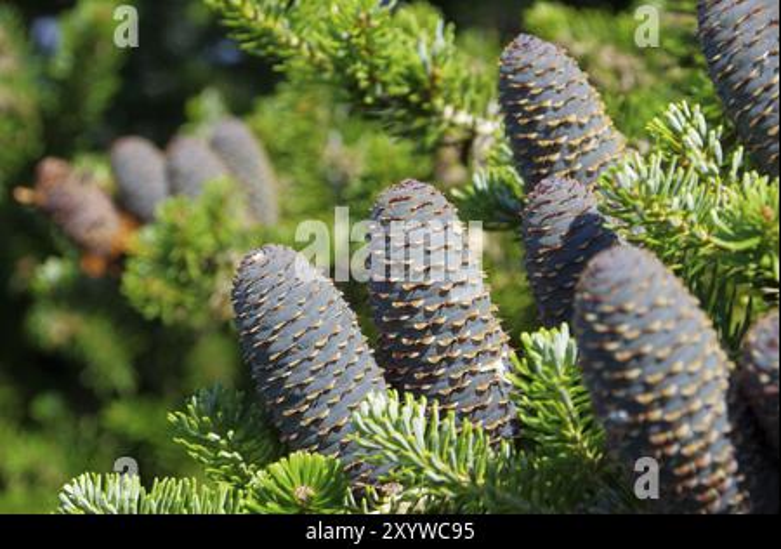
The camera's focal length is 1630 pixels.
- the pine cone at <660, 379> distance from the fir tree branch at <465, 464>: 6.1 centimeters
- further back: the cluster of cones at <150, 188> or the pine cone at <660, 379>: the cluster of cones
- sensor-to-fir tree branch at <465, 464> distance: 41.9 centimeters
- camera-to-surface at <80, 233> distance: 79.0 centimeters
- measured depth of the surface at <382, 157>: 72.0 centimeters
